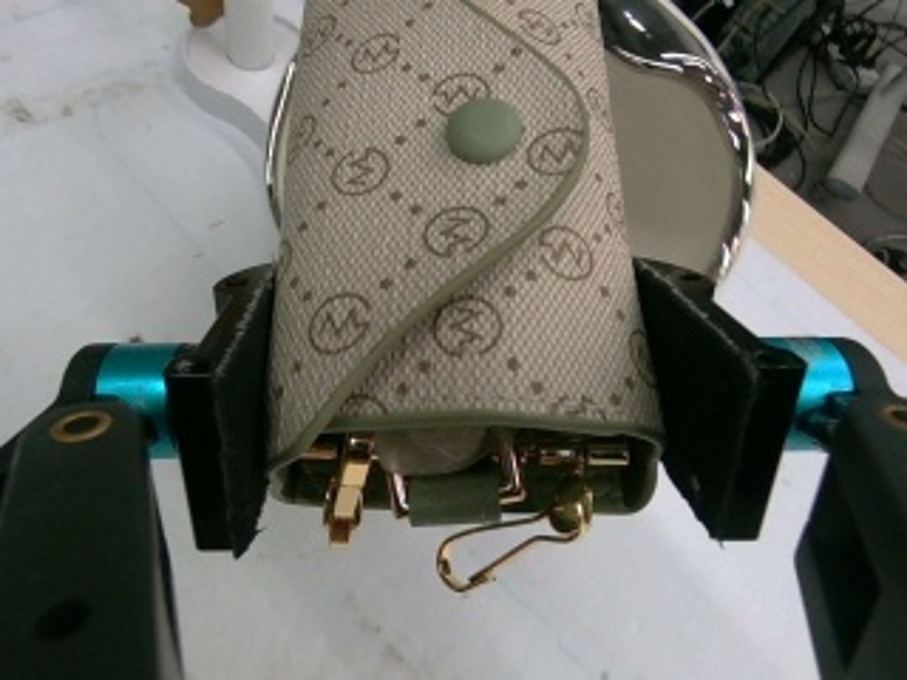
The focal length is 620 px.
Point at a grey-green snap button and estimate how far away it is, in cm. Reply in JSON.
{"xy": [486, 128], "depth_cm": 9.2}
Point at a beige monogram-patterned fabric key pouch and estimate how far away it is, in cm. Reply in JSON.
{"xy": [460, 341], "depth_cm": 8.5}
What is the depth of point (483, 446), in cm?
8.9
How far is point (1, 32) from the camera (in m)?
0.271
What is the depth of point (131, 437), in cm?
6.8
